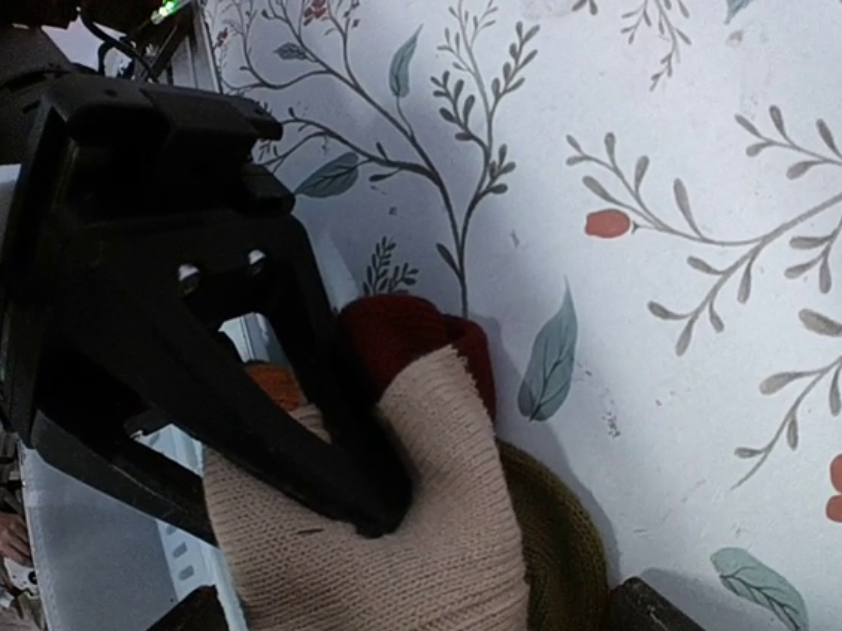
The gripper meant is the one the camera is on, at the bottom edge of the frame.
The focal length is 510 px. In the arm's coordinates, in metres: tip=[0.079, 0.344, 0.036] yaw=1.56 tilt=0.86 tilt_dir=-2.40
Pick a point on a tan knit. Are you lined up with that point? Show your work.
Tan knit: at (403, 622)
Going straight down, the gripper lands at: (418, 614)
Gap right in the picture ~ 0.010 m (measured in the arm's xy plane; from this camera angle, the point appears left of the landing spot)
Gap up in the picture ~ 0.006 m
Picture right, in the arm's axes = (cos(yaw), sin(yaw)) = (cos(1.56), sin(1.56)) = (0.011, 1.000)
Picture up, in the arm's axes = (-sin(yaw), cos(yaw)) = (-1.000, 0.011)
Move = gap right * picture right + gap up * picture up = 0.010 * (0.011, 1.000) + 0.006 * (-1.000, 0.011) = (-0.006, 0.010) m
Goal = tip + move = (0.079, 0.344) + (-0.006, 0.010) = (0.073, 0.354) m
Length of the move = sqrt((-0.006)**2 + 0.010**2) = 0.012 m
Lined up (within 0.02 m)? 0.012 < 0.02, so yes
